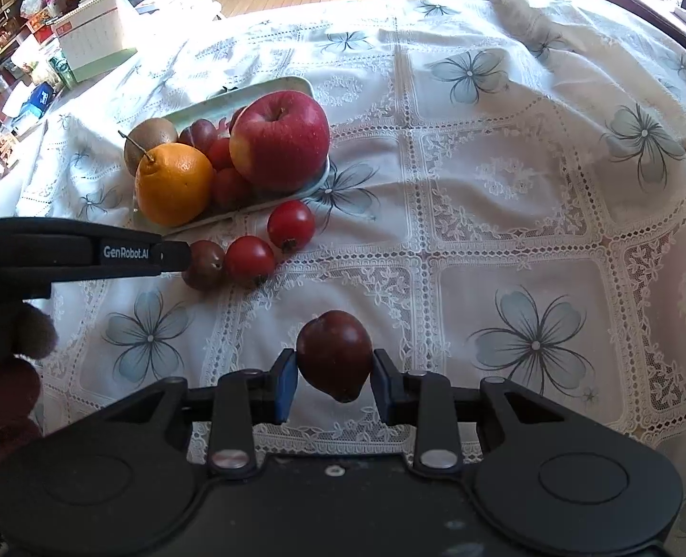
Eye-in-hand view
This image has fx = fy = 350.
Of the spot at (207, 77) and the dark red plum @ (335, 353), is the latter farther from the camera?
No
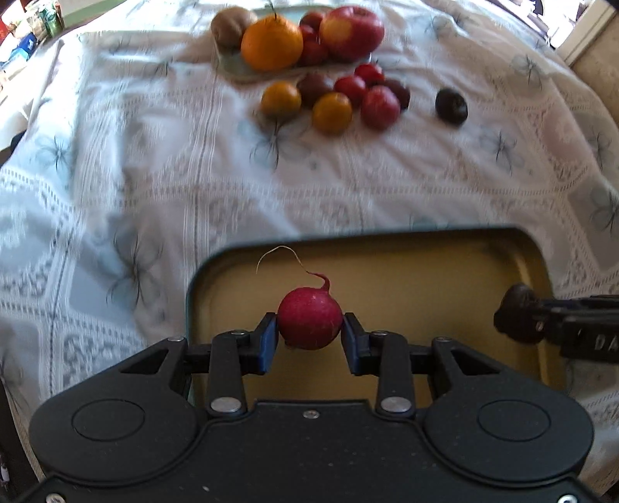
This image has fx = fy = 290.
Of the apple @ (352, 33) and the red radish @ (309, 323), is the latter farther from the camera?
No
